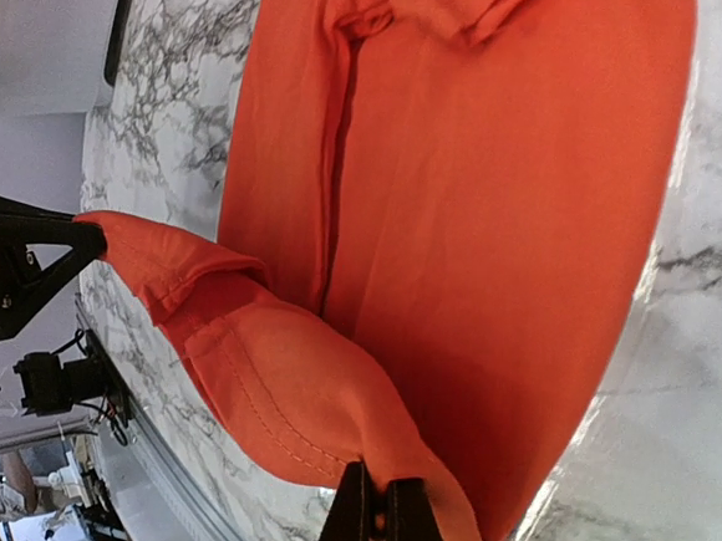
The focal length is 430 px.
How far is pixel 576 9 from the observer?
0.11 metres

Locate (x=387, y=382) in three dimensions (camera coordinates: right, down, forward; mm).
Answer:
(8, 33, 125)

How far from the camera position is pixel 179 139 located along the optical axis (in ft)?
1.02

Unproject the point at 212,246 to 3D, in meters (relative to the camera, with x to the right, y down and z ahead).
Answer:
(-0.063, -0.010, 0.175)

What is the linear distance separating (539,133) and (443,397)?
0.10 meters

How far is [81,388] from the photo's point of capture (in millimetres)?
513

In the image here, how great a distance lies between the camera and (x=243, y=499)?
30.6 centimetres

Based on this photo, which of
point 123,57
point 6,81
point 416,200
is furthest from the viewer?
point 123,57

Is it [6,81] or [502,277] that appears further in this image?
[6,81]

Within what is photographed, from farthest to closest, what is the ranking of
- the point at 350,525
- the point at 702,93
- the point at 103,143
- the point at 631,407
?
the point at 103,143 → the point at 631,407 → the point at 702,93 → the point at 350,525

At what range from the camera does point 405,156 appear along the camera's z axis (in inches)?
6.44

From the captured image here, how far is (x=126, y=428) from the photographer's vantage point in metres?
0.52

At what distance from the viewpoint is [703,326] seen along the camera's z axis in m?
0.10

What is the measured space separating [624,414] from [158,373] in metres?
0.40

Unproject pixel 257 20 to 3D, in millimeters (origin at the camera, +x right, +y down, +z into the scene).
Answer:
(-60, -144, 214)

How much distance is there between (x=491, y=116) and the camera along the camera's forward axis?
13.8 centimetres

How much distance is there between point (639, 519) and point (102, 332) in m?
0.65

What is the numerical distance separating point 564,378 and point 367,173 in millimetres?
112

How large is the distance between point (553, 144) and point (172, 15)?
0.36m

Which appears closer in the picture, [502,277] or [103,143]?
[502,277]

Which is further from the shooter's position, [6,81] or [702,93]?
[6,81]

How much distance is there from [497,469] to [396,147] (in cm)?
13.3

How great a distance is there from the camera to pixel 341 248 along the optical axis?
193 millimetres
